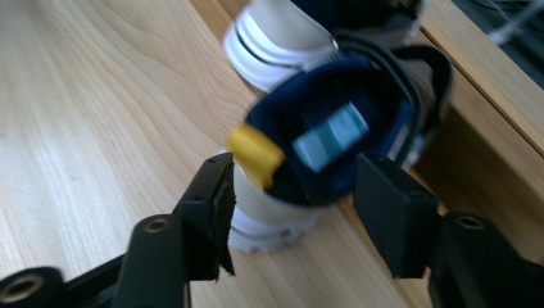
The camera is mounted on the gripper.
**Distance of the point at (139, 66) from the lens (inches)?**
approx. 9 inches

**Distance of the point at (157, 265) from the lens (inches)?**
approx. 2 inches

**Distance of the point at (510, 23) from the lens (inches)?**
approx. 51 inches

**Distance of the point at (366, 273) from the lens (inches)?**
approx. 8 inches

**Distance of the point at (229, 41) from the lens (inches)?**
approx. 9 inches

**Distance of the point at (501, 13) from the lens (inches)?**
approx. 56 inches

